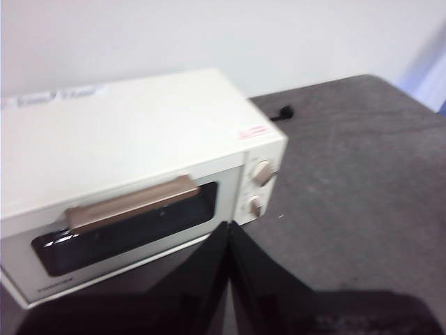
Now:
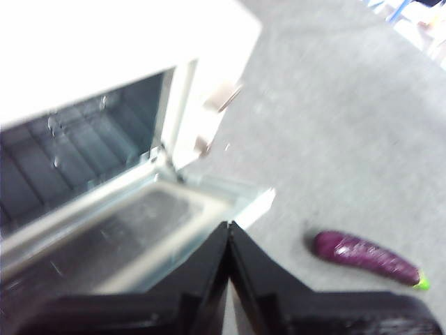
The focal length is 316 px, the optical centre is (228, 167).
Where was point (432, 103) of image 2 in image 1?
out of view
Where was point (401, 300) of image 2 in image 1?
on the gripper
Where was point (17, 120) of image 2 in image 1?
[151, 174]
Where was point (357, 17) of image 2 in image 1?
[417, 119]
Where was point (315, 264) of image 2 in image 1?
hidden
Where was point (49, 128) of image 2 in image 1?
hidden
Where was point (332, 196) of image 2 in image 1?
[372, 266]
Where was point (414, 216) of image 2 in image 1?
out of view
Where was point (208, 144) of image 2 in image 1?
[259, 207]
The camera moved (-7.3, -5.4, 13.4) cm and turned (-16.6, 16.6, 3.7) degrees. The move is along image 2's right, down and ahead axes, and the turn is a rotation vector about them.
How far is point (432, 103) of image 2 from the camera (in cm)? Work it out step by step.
Match in image 1: out of view, so can't triangulate
Estimated depth ≈ 66.9 cm
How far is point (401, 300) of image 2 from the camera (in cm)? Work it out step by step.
Match in image 1: it moves with the camera, so can't triangulate
Estimated depth ≈ 5.5 cm
